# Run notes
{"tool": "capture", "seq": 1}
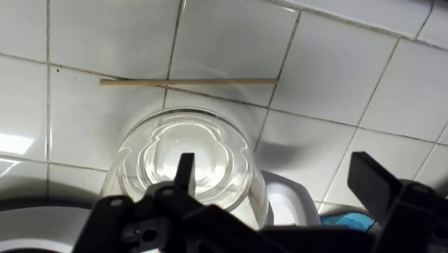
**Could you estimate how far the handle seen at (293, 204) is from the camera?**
Approximately 29.9 centimeters.

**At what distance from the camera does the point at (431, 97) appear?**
Approximately 33.4 centimeters.

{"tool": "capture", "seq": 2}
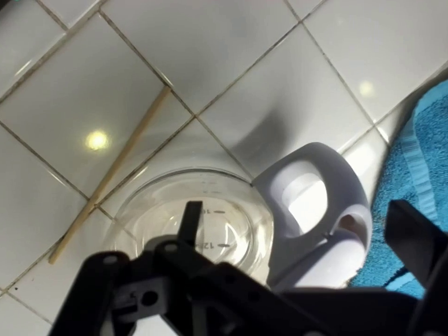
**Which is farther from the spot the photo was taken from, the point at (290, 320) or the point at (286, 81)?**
The point at (286, 81).

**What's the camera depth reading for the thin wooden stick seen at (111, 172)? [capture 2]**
Approximately 28.3 centimeters.

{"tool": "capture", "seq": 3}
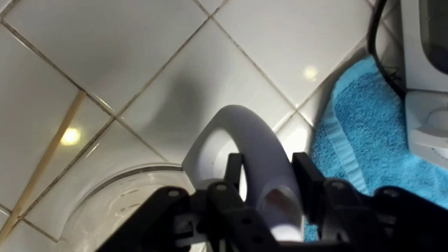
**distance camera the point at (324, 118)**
Approximately 28.5 centimeters.

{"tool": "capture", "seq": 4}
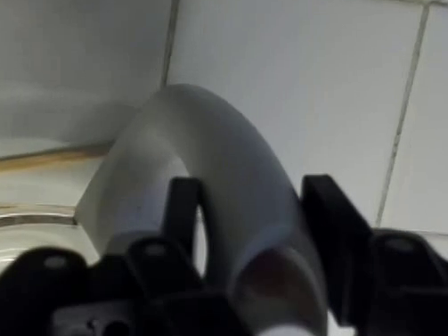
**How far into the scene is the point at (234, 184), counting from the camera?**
Approximately 15.6 centimeters.

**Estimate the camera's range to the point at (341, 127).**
Approximately 29.4 centimeters.

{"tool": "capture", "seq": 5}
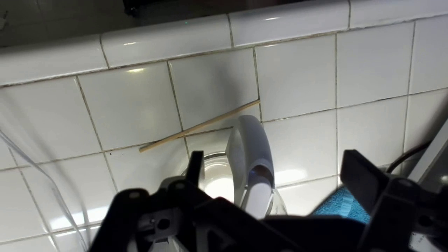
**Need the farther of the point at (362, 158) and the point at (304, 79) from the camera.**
The point at (304, 79).

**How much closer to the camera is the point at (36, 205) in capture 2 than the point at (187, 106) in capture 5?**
6.3 centimeters.

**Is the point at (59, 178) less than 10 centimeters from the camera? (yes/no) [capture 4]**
No.

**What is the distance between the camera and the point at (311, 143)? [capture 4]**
Approximately 29.1 centimeters.

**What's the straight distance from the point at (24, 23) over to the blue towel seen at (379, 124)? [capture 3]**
Approximately 31.0 centimeters.

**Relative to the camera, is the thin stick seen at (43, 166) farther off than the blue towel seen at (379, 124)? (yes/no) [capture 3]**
No.

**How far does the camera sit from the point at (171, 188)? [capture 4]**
Approximately 15.7 centimeters.

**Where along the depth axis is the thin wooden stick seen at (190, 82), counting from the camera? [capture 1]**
Approximately 29.2 centimeters.

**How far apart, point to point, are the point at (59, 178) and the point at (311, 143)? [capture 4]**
Approximately 11.0 centimeters.

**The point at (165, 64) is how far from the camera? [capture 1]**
Approximately 28.4 centimeters.

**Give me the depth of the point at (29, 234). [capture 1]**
Approximately 30.3 centimeters.

